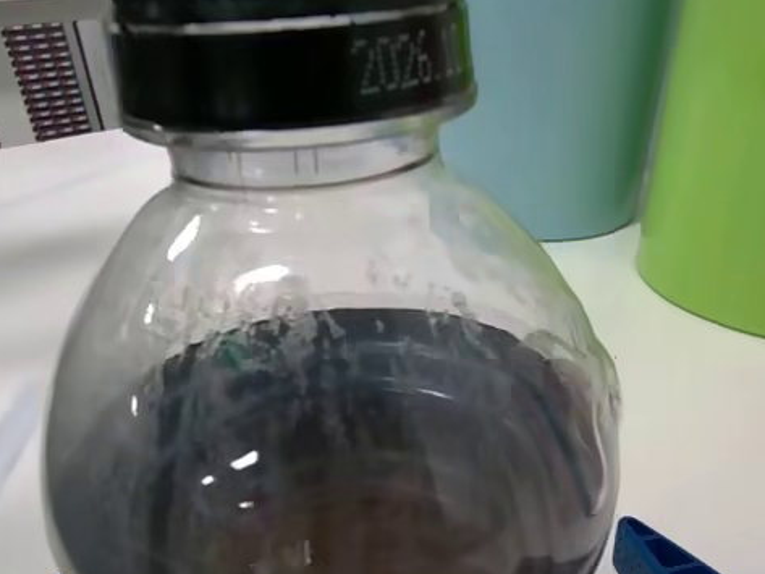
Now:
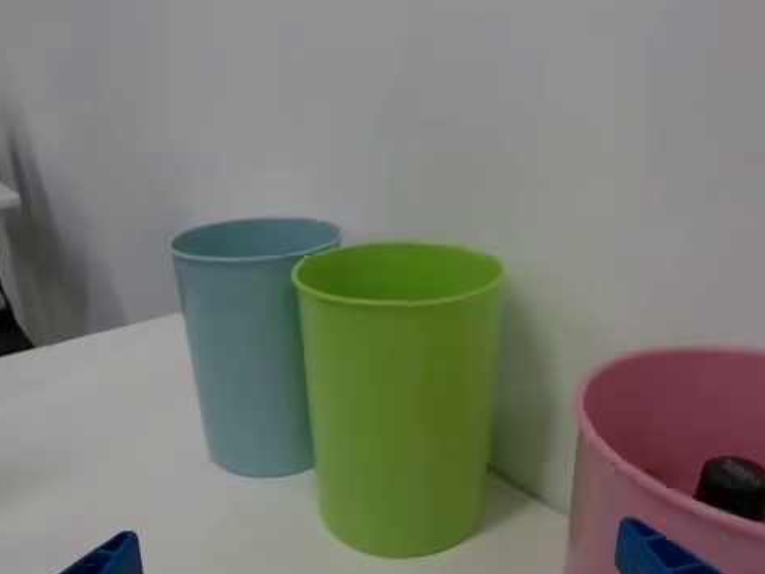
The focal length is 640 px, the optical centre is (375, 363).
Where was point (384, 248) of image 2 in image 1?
out of view
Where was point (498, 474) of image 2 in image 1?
out of view
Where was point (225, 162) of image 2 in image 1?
out of view
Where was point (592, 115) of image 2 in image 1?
out of view
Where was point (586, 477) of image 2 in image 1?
out of view
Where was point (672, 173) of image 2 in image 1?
out of view
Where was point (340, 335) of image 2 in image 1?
out of view
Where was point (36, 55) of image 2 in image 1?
out of view
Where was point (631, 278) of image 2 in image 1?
out of view
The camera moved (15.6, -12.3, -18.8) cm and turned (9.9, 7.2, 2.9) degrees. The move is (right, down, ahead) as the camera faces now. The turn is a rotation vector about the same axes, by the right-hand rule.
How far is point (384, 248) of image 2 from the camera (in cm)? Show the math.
In image 1: out of view, so can't triangulate
Depth ~ 56.1 cm
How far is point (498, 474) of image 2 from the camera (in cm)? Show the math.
In image 1: out of view, so can't triangulate
Depth ~ 61.7 cm
